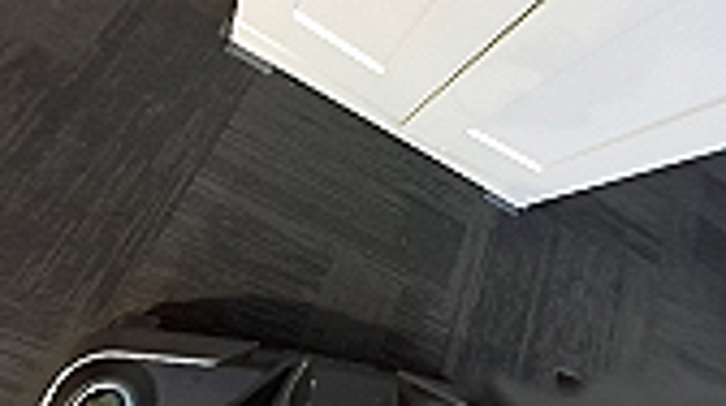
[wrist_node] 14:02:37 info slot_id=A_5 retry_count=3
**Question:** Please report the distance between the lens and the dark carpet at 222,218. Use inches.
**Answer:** Roughly 29.1 inches

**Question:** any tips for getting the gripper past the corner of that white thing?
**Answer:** go slowly, avoid bumping it

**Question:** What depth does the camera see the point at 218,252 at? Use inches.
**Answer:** Roughly 28.4 inches

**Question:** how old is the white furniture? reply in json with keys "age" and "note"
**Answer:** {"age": null, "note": "can't tell its age from a photo"}

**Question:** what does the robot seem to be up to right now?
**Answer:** it's not clear, but the gripper is empty-looking and hovering near a white piece of furniture, maybe about to approach it.

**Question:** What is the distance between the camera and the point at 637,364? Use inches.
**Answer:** Roughly 41.5 inches

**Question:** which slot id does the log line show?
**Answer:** the log line shows slot id A_5.

